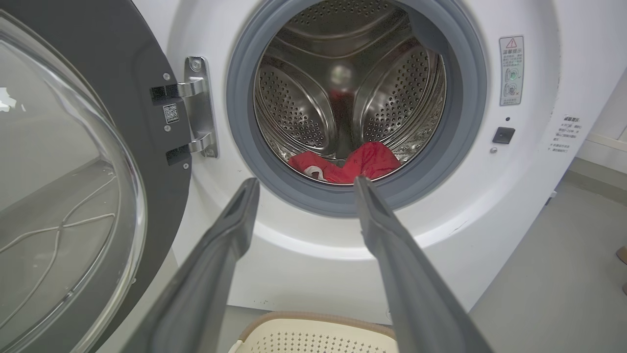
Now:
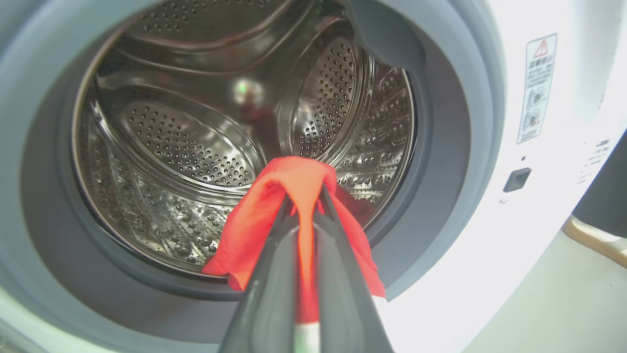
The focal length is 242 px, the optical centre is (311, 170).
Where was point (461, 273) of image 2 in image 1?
[460, 212]
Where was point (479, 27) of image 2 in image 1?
[467, 26]
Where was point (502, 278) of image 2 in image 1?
[492, 224]
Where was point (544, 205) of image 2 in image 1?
[530, 167]
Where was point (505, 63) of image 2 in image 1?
[486, 48]
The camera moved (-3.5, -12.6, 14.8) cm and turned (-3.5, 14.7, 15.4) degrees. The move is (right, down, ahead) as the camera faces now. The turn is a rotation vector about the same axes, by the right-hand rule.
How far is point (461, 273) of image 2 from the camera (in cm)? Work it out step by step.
Same point in image 1: (460, 212)
Lens distortion: small
With the camera's turn undone = (460, 212) rotated by (3.5, -14.7, -15.4) degrees = (388, 165)
Parallax in y = 165 - 273 = -108 px
Pixels from centre = 165 - 170 = -5 px
Depth = (focal length × move down - pixels from centre × move ahead) / parallax = (242 × (-12.6) - (-5) × 14.8) / (-108) = (-3049.2 - (-74)) / (-108) = -2975.2 / (-108) = 27.5 cm
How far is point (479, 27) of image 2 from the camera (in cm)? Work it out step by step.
Same point in image 1: (467, 26)
Lens distortion: small
With the camera's turn undone = (467, 26) rotated by (3.5, -14.7, -15.4) degrees = (354, -5)
Parallax in x = 354 - 479 = -125 px
Pixels from centre = 354 - 311 = 43 px
Depth = (focal length × move right - pixels from centre × move ahead) / parallax = (242 × (-3.5) - 43 × 14.8) / (-125) = (-847 - 636.4) / (-125) = -1483.4 / (-125) = 11.9 cm
